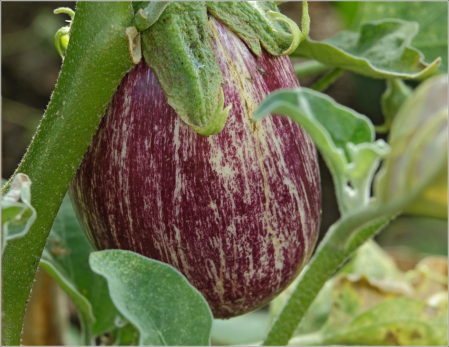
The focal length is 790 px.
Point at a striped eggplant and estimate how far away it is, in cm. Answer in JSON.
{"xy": [205, 183], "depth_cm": 29.1}
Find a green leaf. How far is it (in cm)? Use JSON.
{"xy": [373, 51], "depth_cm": 34.9}
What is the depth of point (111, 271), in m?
0.276
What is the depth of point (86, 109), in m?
0.282
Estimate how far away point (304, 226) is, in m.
0.313
